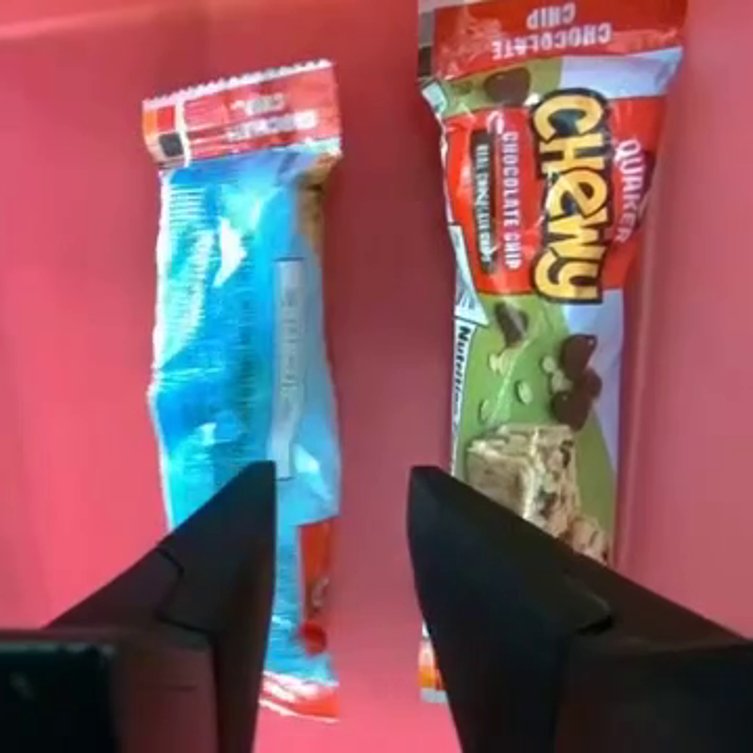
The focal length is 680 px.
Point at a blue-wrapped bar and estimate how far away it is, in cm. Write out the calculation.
Pixel: (241, 356)
Opposite edges: (151, 391), (333, 391)
Size in pixels = 333 - 151 = 182 px
Real size ~ 3.3 cm
Distance = focal length * real size / size in pixels = 680 * 3.3 / 182 = 12.3 cm
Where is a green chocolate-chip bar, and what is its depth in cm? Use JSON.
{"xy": [540, 314], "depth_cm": 11.4}
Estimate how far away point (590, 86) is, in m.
0.105
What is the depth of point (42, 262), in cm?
16.1
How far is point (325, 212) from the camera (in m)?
0.135
